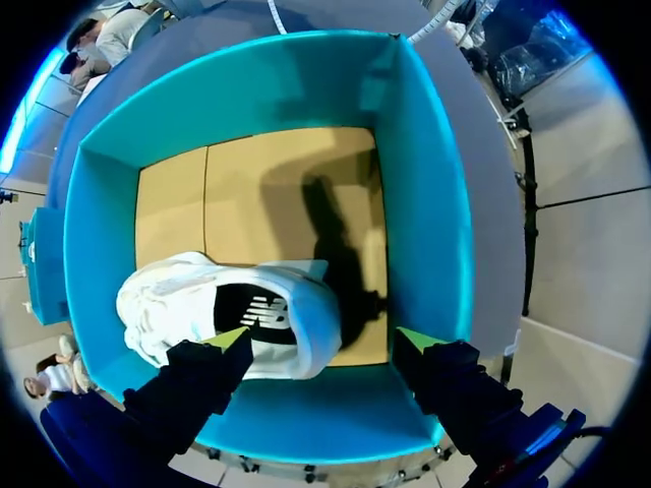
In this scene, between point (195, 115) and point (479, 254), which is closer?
point (195, 115)

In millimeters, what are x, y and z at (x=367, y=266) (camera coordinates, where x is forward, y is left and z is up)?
(225, -47, -19)

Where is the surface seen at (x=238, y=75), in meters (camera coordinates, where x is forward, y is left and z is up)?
(0.126, 0.072, 0.146)

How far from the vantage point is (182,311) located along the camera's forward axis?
138mm

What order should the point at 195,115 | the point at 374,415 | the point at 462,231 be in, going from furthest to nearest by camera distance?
the point at 195,115
the point at 374,415
the point at 462,231

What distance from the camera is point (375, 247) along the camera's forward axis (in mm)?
226

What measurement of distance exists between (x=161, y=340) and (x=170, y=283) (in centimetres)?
5.6

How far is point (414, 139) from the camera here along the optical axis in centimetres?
12.4

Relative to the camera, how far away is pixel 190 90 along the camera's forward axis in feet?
0.413

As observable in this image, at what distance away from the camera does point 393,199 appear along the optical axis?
0.637ft

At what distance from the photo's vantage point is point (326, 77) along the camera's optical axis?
0.472 feet

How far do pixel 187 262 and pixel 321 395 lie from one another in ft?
0.625

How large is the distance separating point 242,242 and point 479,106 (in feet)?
1.364

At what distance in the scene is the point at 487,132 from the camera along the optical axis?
0.732 feet

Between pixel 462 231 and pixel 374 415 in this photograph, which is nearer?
pixel 462 231

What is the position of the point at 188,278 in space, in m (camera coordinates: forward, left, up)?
(0.164, 0.121, -0.026)

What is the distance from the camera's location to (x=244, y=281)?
137 millimetres

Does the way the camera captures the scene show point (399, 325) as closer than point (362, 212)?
Yes

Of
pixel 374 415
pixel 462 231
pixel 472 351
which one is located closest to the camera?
pixel 472 351

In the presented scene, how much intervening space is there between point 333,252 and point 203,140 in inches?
8.55

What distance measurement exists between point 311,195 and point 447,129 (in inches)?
6.34

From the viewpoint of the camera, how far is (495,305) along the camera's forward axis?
223 mm

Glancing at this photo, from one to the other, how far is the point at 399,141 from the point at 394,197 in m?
0.054
